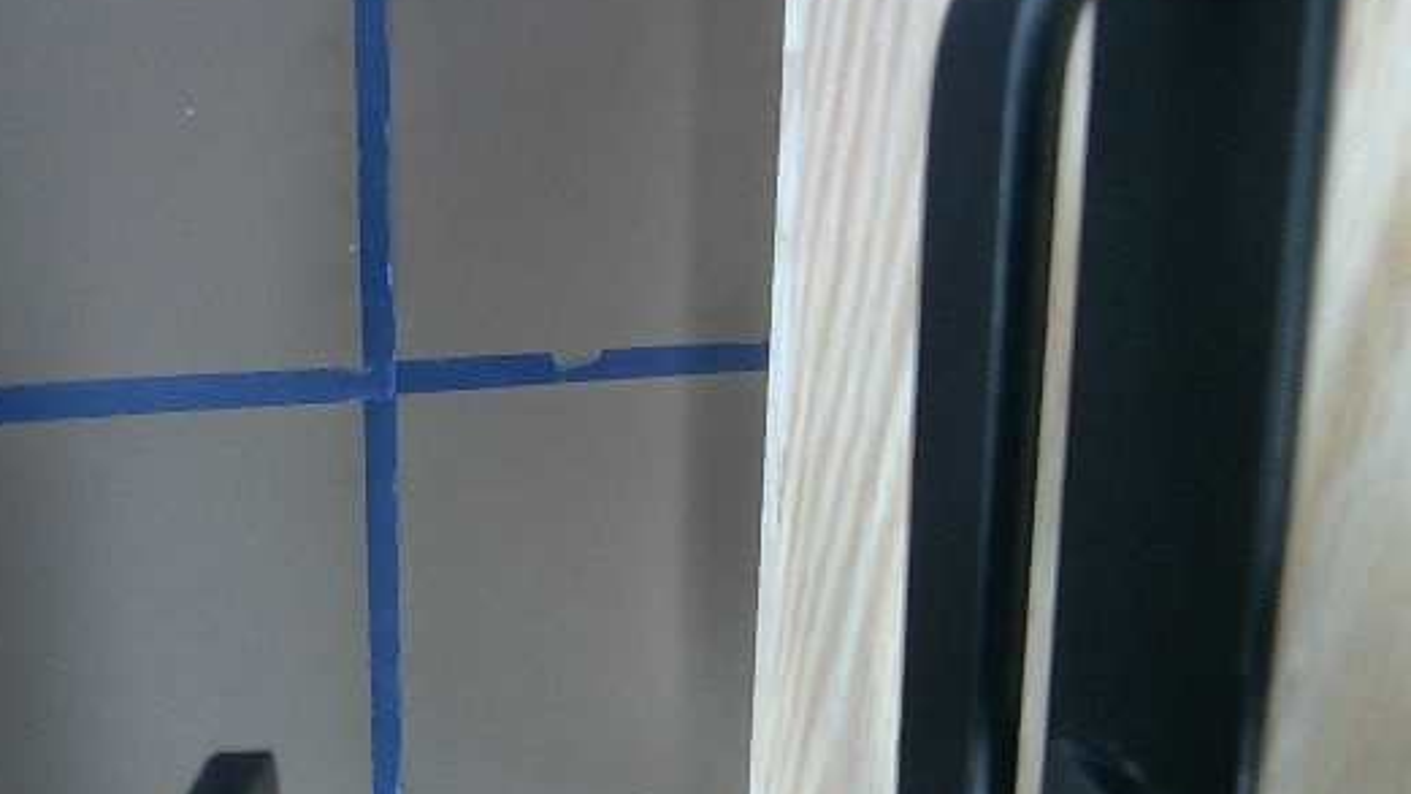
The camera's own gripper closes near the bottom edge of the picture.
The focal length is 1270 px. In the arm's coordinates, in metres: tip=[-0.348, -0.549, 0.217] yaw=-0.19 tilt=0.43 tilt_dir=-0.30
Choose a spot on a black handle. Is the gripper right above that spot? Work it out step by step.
Black handle: pixel (976, 535)
Spot straight below the gripper: (300, 443)
Offset right in the image ≈ 0.017 m
Offset up in the image ≈ 0.040 m, after correcting for the viewing angle (in raw pixels, the point is below the landing spot)
Image right, in the arm's axes = (cos(yaw), sin(yaw)) = (cos(-0.19), sin(-0.19)) = (0.982, -0.189)
Image up, in the arm's axes = (-sin(yaw), cos(yaw)) = (0.189, 0.982)
Move = offset right × image right + offset up × image up = 0.017 × (0.982, -0.189) + 0.040 × (0.189, 0.982) = (0.024, 0.036) m
Goal = tip + move = (-0.348, -0.549) + (0.024, 0.036) = (-0.324, -0.513) m
Distance to move = √(0.024² + 0.036²) = 0.043 m
Lined up (within 0.02 m)? 0.043 ≥ 0.02, so no
